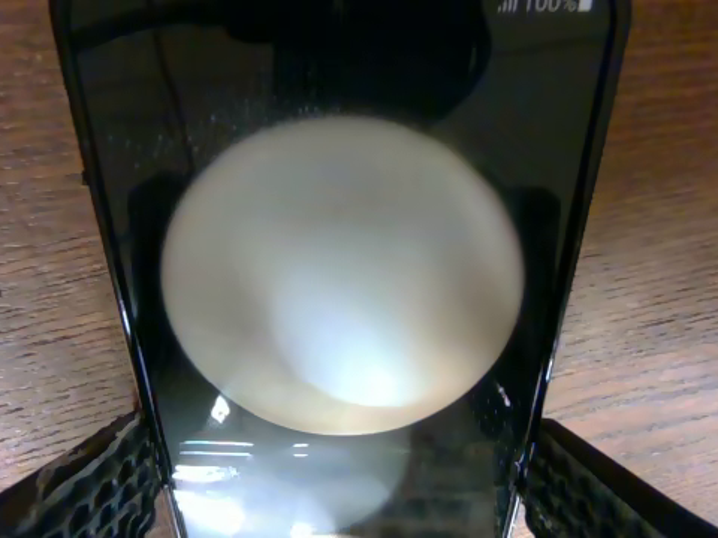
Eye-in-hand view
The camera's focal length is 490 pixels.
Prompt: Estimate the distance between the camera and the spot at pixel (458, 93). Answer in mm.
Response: 75

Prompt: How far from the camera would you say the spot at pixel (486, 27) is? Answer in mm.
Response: 73

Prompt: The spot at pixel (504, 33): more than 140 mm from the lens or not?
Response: No

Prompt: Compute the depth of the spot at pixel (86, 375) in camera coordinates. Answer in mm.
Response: 88

